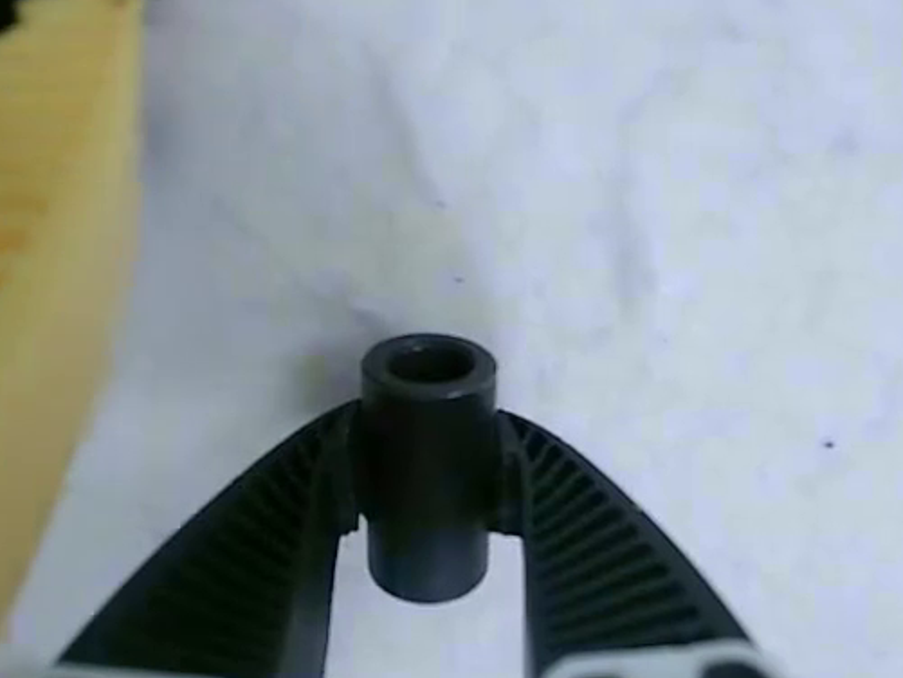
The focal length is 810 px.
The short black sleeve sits five inches from the camera.
